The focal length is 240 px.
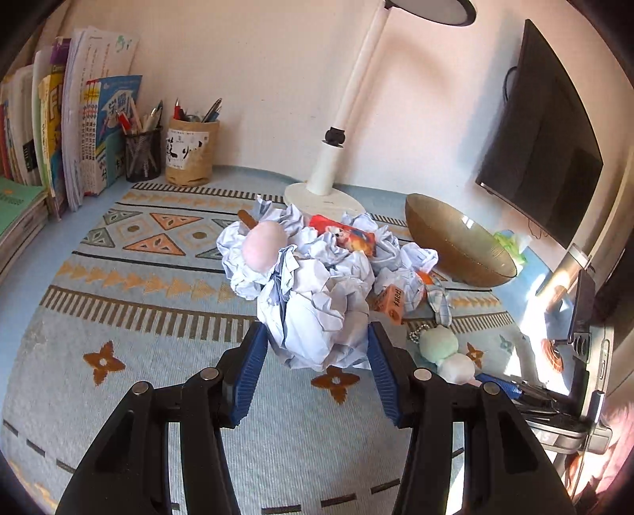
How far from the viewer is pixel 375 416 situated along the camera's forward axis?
171mm

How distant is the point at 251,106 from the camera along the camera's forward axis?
391 millimetres

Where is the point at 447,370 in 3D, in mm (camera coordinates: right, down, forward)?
(135, 108, 204)

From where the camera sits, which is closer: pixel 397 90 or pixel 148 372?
pixel 148 372

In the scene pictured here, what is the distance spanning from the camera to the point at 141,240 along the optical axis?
250 mm

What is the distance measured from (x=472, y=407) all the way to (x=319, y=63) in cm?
52.5

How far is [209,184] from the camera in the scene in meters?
0.413

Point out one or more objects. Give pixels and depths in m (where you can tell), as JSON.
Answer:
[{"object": "crumpled white paper ball", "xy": [317, 317], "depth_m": 0.108}, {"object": "snack packet", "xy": [345, 234], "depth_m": 0.275}, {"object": "monitor", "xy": [547, 151]}]

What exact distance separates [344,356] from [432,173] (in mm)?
586

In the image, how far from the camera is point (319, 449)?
0.141 m

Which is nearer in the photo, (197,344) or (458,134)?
(197,344)

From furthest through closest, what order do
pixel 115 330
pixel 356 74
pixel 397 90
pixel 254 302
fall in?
pixel 397 90 → pixel 356 74 → pixel 254 302 → pixel 115 330

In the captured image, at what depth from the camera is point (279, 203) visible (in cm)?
41.9

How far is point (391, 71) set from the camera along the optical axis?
0.371 meters

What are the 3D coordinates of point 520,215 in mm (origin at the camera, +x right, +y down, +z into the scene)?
(805, -190, 686)

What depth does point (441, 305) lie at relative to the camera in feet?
0.932

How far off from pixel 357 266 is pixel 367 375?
0.366ft

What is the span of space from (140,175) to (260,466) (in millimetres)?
489
